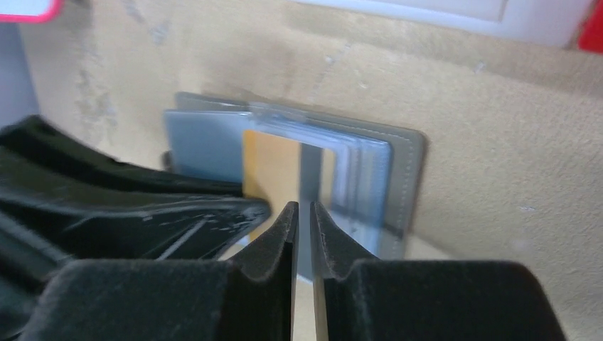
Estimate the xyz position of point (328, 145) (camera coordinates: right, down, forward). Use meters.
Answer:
(0.010, -0.014, 0.146)

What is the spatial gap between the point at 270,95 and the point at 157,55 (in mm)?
114

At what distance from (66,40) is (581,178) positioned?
428mm

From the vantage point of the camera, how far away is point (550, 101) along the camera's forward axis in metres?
0.099

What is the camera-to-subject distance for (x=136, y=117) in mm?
278

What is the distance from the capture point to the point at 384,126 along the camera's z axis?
0.137m

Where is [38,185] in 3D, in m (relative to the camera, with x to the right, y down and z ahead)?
(-0.103, 0.004, 0.117)

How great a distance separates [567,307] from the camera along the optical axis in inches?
4.54

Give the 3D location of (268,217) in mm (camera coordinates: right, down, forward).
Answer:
(-22, 23, 176)

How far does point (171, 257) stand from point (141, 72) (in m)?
0.167

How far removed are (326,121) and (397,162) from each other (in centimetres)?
4.1

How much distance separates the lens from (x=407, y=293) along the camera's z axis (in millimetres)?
32

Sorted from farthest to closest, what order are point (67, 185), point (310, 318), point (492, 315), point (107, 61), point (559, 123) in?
point (107, 61)
point (310, 318)
point (67, 185)
point (559, 123)
point (492, 315)

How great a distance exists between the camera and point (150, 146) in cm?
27.9

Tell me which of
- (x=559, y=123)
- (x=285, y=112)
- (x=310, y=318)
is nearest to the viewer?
(x=559, y=123)

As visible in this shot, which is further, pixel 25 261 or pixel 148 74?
pixel 148 74

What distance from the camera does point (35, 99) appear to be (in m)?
0.480

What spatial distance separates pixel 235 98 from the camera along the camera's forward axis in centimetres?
19.0

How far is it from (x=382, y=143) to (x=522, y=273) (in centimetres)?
10.7

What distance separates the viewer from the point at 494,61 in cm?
10.5

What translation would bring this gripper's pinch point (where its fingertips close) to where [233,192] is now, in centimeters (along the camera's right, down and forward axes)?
(-4.0, -0.6, 2.7)

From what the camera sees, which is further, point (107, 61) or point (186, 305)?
point (107, 61)

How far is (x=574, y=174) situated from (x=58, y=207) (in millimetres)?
184

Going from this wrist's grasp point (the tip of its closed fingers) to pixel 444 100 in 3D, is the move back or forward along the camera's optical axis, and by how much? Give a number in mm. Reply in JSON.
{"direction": "back", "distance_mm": 31}

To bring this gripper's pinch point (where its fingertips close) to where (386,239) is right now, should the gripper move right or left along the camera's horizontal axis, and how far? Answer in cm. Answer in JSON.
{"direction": "right", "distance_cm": 4.0}

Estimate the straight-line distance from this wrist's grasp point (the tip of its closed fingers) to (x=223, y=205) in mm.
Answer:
43
